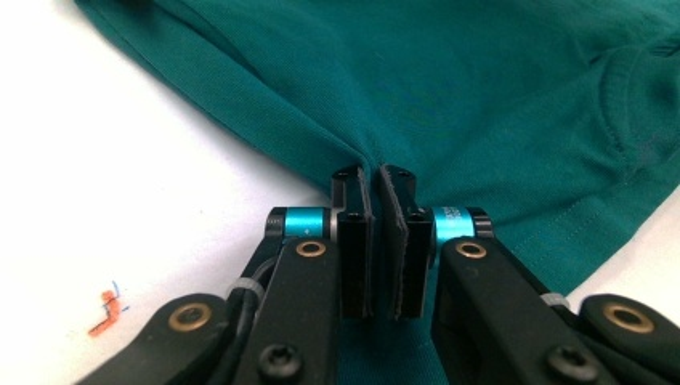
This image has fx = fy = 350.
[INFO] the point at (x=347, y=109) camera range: 0.11m.
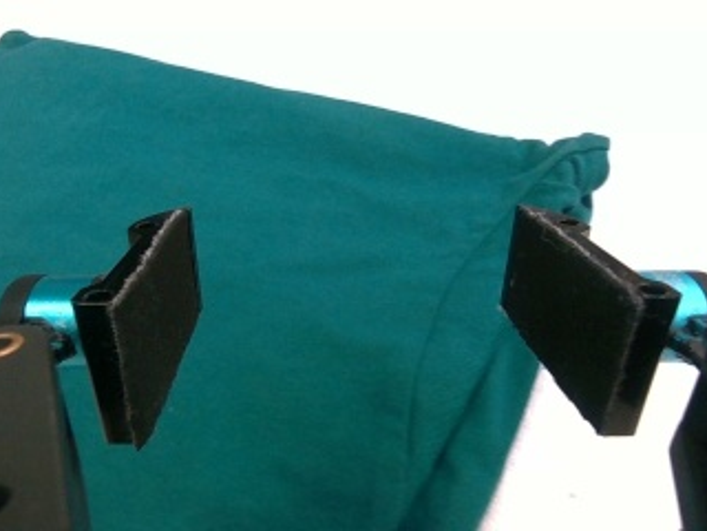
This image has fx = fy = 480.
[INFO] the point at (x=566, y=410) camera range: 0.15m.
